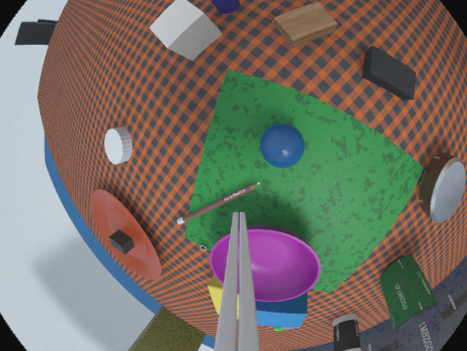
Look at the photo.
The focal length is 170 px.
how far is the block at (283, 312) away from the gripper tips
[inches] Measured at the fingertips, my distance to the block at (283, 312) is 7.5 inches.
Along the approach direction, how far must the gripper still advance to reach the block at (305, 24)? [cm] The along-axis distance from the fingertips to the block at (305, 24) works out to 9.0 centimetres.
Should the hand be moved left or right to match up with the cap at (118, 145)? From the hand's current position, the cap at (118, 145) is to the left.
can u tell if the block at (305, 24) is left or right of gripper To reach the block at (305, 24), the hand has to go right.
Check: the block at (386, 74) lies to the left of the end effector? No
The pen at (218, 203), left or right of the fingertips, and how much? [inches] The off-center distance of the pen at (218, 203) from the gripper centerline is 0.9 inches to the left.
